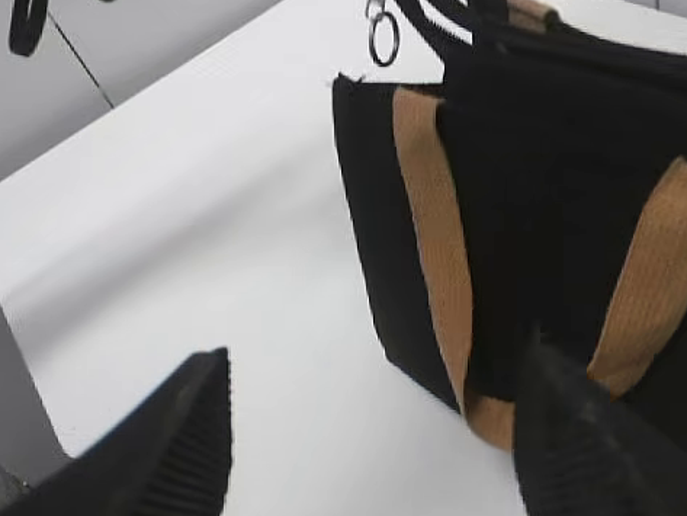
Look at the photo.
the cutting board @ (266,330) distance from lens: No cutting board in view
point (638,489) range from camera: 0.076 m
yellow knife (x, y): Not found
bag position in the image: (567,156)
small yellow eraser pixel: Not visible
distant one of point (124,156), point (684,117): Point (124,156)
